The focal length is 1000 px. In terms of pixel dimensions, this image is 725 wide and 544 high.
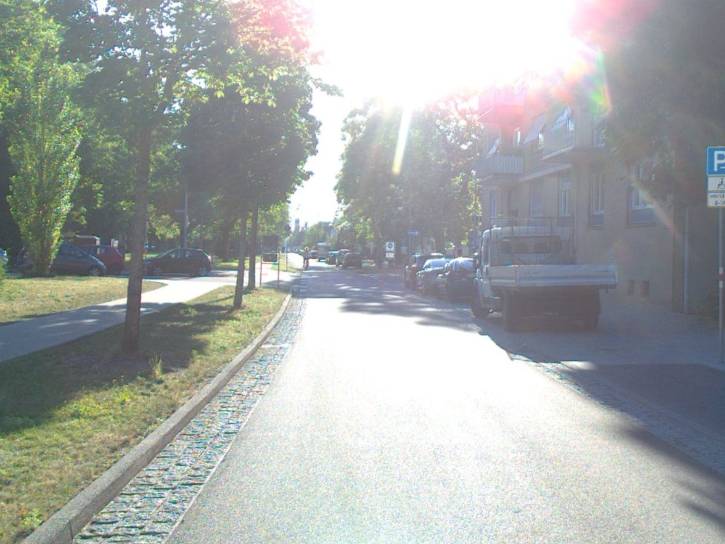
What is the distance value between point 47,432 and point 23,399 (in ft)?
5.47

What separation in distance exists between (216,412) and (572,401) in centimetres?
381

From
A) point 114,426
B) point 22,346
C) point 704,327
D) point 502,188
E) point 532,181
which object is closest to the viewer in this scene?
point 114,426

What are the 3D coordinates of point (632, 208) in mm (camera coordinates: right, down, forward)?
(8233, -1860, 30008)

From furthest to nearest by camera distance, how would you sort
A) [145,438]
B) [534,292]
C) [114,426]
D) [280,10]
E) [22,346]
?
[534,292] > [22,346] > [280,10] > [114,426] > [145,438]

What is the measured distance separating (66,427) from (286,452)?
1.91 meters

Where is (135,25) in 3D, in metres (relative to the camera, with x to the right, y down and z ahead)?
(-3.24, -3.36, 14.32)

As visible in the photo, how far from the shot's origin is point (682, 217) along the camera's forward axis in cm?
2633

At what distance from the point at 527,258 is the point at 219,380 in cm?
1321

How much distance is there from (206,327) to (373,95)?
202ft

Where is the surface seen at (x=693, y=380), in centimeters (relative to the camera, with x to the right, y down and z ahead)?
(423, 132, 1257)

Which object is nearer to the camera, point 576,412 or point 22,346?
point 576,412

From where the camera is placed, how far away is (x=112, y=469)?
6.53 meters

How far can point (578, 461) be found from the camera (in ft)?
23.9

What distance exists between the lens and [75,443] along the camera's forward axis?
744 cm

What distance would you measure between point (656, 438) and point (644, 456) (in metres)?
0.72

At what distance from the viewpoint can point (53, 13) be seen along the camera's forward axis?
12342mm

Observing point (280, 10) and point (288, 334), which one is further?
point (288, 334)

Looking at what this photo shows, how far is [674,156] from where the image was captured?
22.8 m

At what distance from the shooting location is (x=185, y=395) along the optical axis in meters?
10.0

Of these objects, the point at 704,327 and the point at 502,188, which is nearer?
the point at 704,327

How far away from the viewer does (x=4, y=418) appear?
8.48 m

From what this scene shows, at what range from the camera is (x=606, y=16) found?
2010 centimetres
